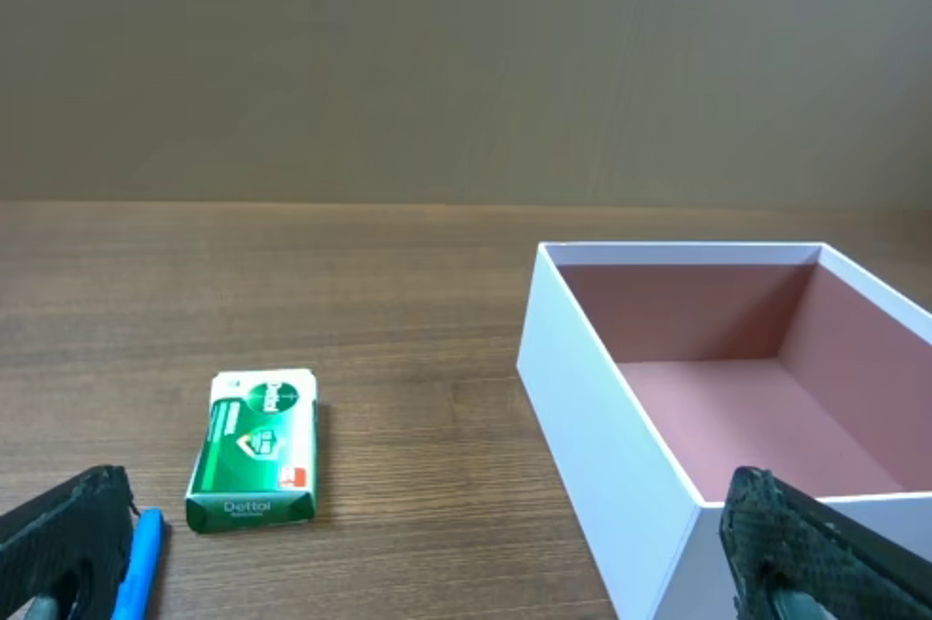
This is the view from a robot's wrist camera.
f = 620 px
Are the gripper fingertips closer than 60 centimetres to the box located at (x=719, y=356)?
Yes
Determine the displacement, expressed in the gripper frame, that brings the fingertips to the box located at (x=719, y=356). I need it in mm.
Right 200 millimetres; down 163 millimetres; forward 289 millimetres
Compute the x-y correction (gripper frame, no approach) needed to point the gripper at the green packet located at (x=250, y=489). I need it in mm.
Left 81 millimetres; down 135 millimetres
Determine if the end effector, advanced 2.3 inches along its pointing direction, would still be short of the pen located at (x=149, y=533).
Yes
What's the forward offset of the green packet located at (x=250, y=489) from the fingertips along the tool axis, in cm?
~13.6 centimetres
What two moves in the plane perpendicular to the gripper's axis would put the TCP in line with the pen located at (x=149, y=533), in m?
Left 0.124 metres; down 0.148 metres
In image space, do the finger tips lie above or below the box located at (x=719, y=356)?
Below
